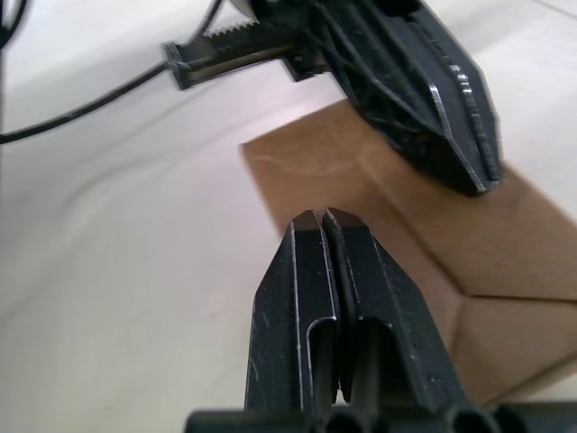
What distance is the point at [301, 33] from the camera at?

0.119 metres.

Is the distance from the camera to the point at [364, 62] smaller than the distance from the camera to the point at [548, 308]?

No.

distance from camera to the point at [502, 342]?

0.077 metres.

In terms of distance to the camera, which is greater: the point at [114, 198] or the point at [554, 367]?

The point at [114, 198].

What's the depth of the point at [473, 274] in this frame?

0.087 metres.

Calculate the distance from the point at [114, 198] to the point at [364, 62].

0.181 metres.

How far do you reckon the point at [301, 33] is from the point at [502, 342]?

0.108 metres.

